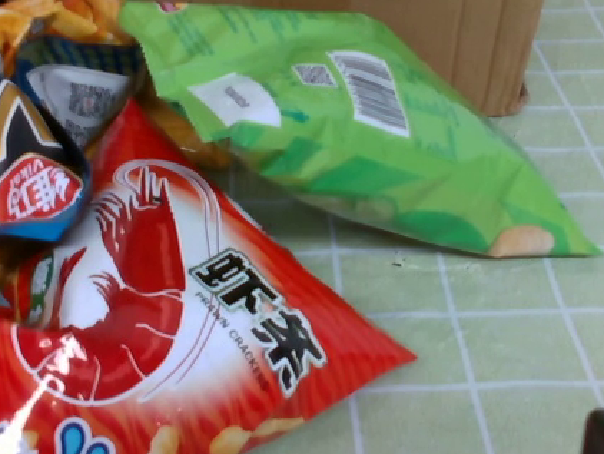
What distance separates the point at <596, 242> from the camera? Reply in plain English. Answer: Approximately 42.8 cm.
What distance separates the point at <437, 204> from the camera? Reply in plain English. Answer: Approximately 35.7 cm.
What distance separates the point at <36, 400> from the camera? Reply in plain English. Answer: Approximately 25.1 cm.
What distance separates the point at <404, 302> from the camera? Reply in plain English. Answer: Approximately 39.1 cm.
